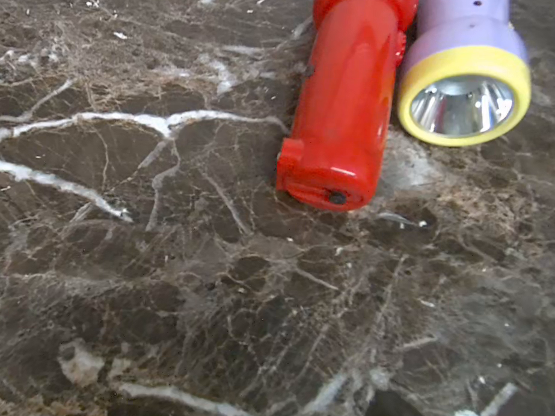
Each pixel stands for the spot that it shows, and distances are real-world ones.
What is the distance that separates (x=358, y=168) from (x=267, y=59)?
0.084m

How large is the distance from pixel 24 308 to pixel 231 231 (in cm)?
8.7

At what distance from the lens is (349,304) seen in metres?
0.174

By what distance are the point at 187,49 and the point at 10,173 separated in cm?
10.6

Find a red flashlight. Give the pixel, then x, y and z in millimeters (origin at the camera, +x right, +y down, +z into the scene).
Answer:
(350, 73), at (27, -51, 175)

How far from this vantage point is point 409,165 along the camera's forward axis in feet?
0.683

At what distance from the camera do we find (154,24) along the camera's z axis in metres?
0.204

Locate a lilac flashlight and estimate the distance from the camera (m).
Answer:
(464, 33), 0.184 m

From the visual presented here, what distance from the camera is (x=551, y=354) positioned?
189mm

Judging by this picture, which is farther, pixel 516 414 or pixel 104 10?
pixel 104 10

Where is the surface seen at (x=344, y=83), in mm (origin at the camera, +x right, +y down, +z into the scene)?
(25, -47, 173)

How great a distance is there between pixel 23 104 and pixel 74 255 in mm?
77

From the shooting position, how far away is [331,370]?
163 millimetres

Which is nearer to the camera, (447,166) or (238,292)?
(238,292)

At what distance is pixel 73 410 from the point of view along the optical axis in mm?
131

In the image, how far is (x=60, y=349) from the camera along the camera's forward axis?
136 mm

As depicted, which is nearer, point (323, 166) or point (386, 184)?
point (323, 166)

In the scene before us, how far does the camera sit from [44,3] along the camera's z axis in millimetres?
191

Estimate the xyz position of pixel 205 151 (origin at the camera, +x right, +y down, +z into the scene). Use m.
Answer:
(-0.033, -0.024, 0.183)
